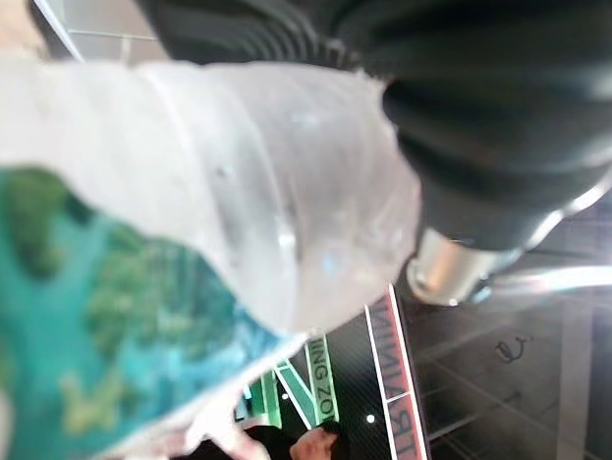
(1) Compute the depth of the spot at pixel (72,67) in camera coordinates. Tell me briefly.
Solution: It's roughly 8.3 centimeters from the lens.
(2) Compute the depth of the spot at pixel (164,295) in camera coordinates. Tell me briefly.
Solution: It's roughly 8.2 centimeters from the lens.
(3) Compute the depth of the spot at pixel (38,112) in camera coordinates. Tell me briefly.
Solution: It's roughly 7.6 centimeters from the lens.
